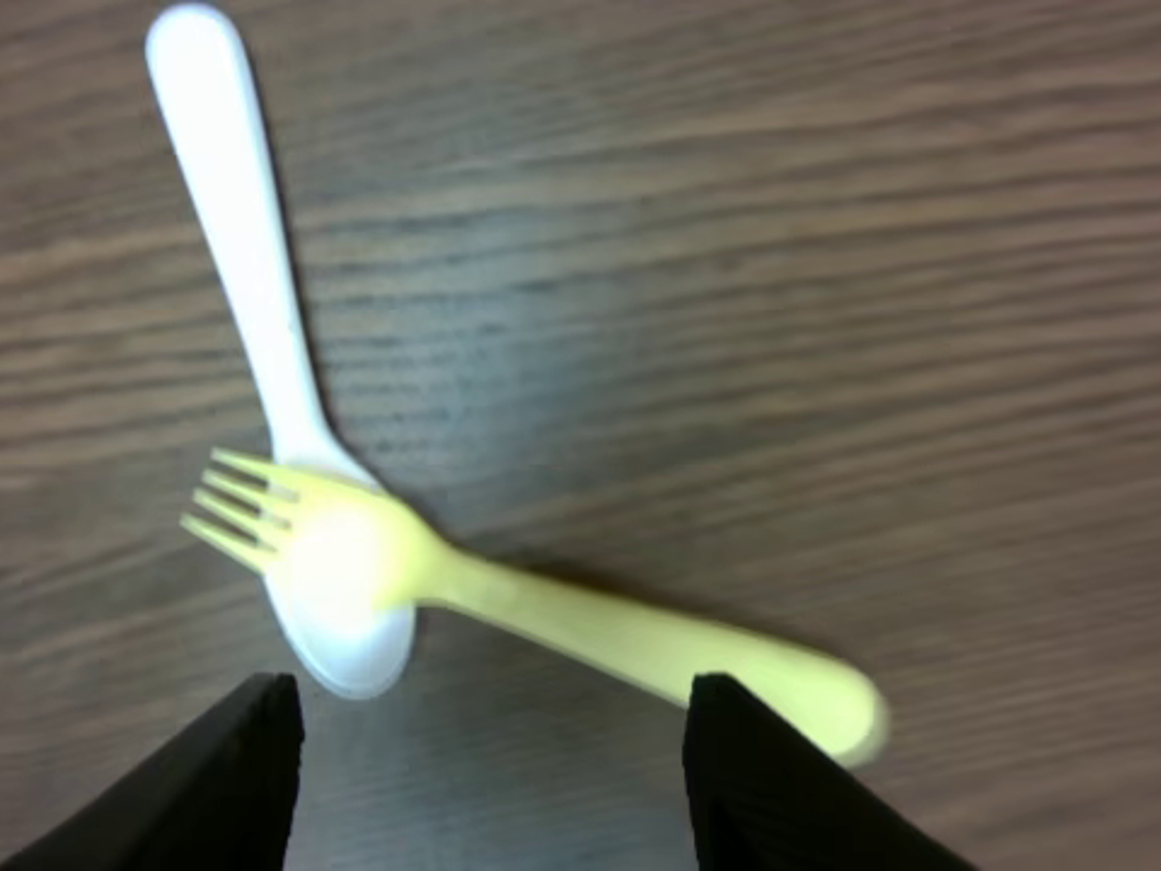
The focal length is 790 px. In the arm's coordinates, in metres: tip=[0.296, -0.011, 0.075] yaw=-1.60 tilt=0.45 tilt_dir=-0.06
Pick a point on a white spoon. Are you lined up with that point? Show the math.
White spoon: pixel (349, 644)
Where the gripper would land: (474, 599)
Gap right in the image ≈ -0.027 m
Gap up in the image ≈ -0.010 m
Image right, in the arm's axes = (cos(yaw), sin(yaw)) = (cos(-1.60), sin(-1.60)) = (-0.029, -1.000)
Image up, in the arm's axes = (-sin(yaw), cos(yaw)) = (1.000, -0.029)
Move = gap right × image right + gap up × image up = -0.027 × (-0.029, -1.000) + (-0.010) × (1.000, -0.029) = (-0.009, 0.027) m
New position = tip + move = (0.296, -0.011) + (-0.009, 0.027) = (0.287, 0.016) m
Length of the move = √((-0.009)² + 0.027²) = 0.028 m
Lined up (within 0.02 m)? 0.028 ≥ 0.02, so no
